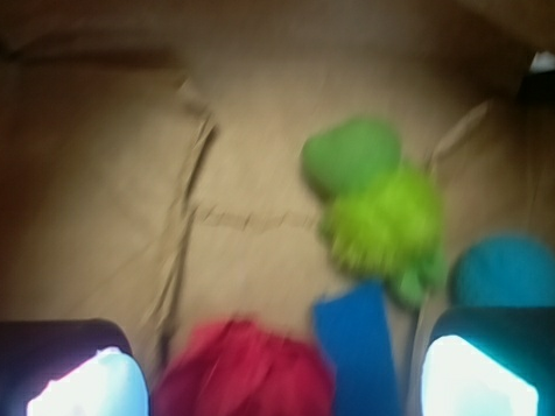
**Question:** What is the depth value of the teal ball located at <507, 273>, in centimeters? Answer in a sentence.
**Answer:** Relative to the camera, the teal ball located at <507, 273> sits at a depth of 14.1 cm.

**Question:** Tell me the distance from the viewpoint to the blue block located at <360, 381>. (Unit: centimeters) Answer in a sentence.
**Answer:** The camera is separated from the blue block located at <360, 381> by 14.3 cm.

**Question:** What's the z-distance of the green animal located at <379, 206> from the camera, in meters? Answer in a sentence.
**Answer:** From the viewpoint of this photo, the green animal located at <379, 206> is 0.140 m away.

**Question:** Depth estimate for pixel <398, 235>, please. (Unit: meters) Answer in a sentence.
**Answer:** The camera sees pixel <398, 235> at a depth of 0.138 m.

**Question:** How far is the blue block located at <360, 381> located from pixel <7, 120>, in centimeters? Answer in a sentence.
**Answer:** In the real scene, the blue block located at <360, 381> and pixel <7, 120> are separated by 18.5 cm, point to point.

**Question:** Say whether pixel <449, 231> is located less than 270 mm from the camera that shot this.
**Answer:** Yes

